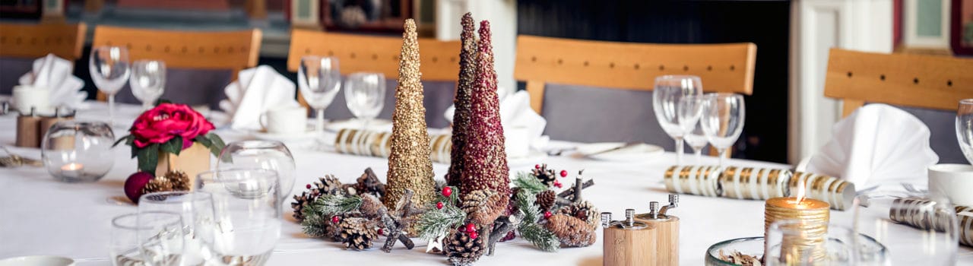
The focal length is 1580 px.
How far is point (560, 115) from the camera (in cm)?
368.4
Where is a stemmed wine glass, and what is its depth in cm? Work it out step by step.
Location: (670, 104)
Edge pixels: (675, 75), (676, 164)
Apparent span = √((676 − 675)² + (164 − 75)²) = 89 px
Physical span ≈ 15.8 cm
Distance = focal length × physical span / apparent span = 1580 × 15.8 / 89 = 280.5 cm
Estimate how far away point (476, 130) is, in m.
2.195
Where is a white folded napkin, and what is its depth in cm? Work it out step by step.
Location: (876, 147)
Edge pixels: (810, 158), (928, 141)
Apparent span = √((928 − 810)² + (158 − 141)²) = 119 px
Physical span ≈ 19.7 cm
Distance = focal length × physical span / apparent span = 1580 × 19.7 / 119 = 261.6 cm
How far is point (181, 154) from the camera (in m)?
2.663
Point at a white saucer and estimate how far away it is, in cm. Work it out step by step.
Location: (619, 153)
Edge pixels: (577, 151), (663, 152)
Apparent span = √((663 − 577)² + (152 − 151)²) = 86 px
Physical span ≈ 15.9 cm
Distance = focal length × physical span / apparent span = 1580 × 15.9 / 86 = 292.1 cm
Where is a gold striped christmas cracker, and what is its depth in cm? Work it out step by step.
Location: (385, 144)
Edge pixels: (334, 140), (451, 148)
Apparent span = √((451 − 334)² + (148 − 140)²) = 117 px
Physical span ≈ 22.1 cm
Distance = focal length × physical span / apparent span = 1580 × 22.1 / 117 = 298.4 cm
